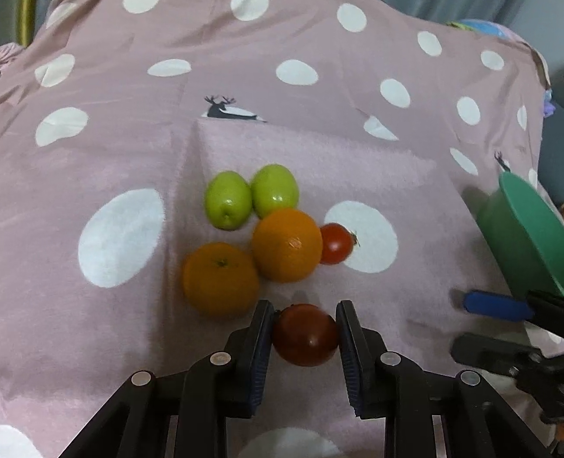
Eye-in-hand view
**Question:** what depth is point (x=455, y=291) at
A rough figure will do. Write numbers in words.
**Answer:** Eight inches.

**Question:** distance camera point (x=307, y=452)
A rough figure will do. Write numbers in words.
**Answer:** Four inches.

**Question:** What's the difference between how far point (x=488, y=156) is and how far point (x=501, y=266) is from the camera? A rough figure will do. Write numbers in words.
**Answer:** Ten inches.

